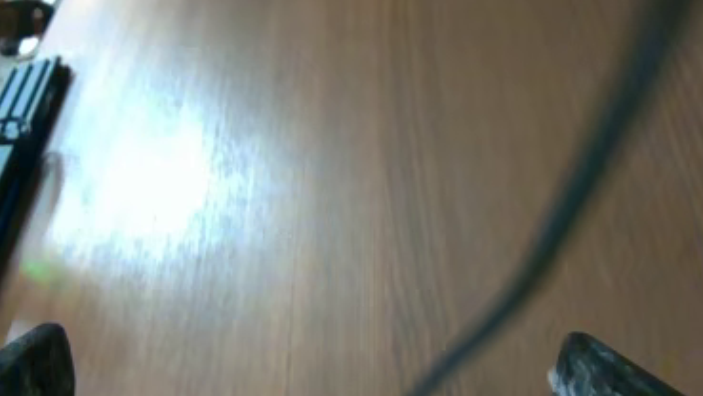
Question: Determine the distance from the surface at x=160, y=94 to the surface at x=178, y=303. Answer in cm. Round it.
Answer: My estimate is 21 cm.

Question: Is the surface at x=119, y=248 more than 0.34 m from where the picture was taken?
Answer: Yep

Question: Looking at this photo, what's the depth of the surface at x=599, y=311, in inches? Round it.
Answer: The camera is 13 in from the surface at x=599, y=311.

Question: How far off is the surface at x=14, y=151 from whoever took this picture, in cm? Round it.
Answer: Its depth is about 51 cm.

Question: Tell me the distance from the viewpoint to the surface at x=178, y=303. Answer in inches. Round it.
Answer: Roughly 16 in.

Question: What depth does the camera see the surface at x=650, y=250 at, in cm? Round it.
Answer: Around 34 cm.

